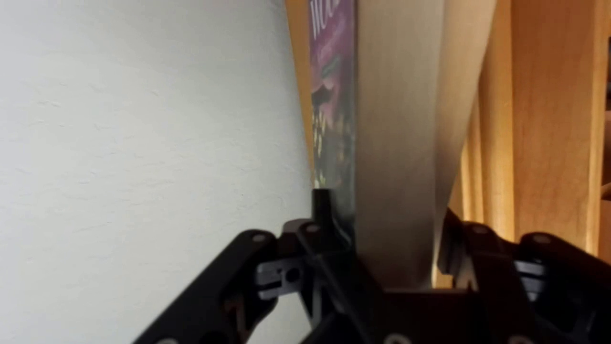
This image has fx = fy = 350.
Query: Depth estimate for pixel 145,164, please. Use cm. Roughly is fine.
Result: Approximately 38 cm
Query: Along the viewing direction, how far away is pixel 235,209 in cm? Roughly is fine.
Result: Approximately 44 cm
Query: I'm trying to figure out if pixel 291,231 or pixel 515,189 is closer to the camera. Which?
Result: Pixel 291,231
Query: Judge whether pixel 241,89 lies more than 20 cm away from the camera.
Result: Yes
